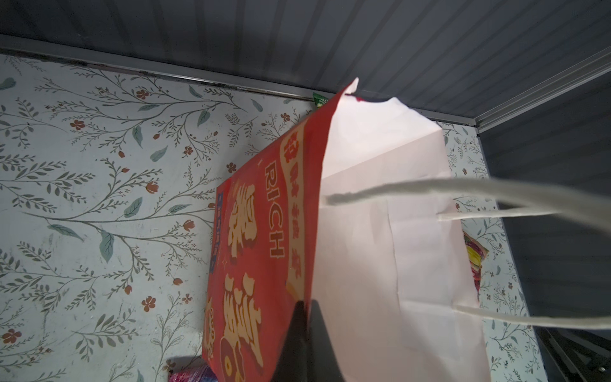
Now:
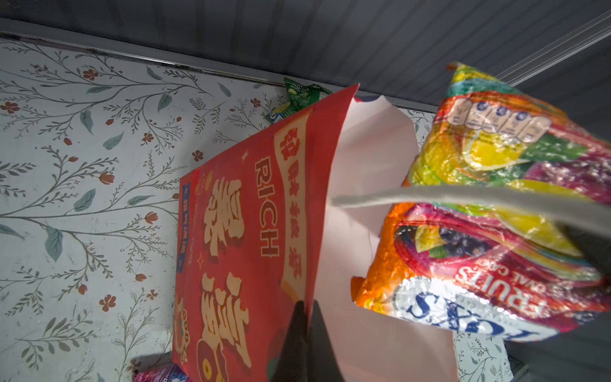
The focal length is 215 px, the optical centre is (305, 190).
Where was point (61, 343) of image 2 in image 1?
[108, 339]
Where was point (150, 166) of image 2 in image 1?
[189, 177]
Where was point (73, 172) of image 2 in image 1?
[124, 182]
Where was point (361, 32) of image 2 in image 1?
[390, 48]
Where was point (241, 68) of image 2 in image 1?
[272, 85]
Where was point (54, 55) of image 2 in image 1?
[114, 78]
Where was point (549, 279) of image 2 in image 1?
moved
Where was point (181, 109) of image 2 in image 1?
[218, 124]
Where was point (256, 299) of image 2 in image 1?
moved
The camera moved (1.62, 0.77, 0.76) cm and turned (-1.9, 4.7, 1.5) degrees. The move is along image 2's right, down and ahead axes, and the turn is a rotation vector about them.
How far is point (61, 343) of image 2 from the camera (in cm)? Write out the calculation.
In image 1: (108, 339)
Lens distortion: small, but non-square pixels can throw off triangulation
Depth ≈ 24.2 cm
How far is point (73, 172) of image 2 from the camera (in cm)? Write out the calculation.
In image 1: (124, 182)
Lens distortion: small
Corrected for the turn = (124, 182) rotated by (1.9, -4.7, -1.5) degrees = (91, 179)
Parallax in x = 91 - 73 = 18 px
Pixels from centre = 91 - 305 = -214 px
Depth = (focal length × move right - pixels from centre × move ahead) / parallax = (215 × 1.62 - (-214) × 0.76) / 18 = (348.3 - (-162.64)) / 18 = 510.94 / 18 = 28.4 cm
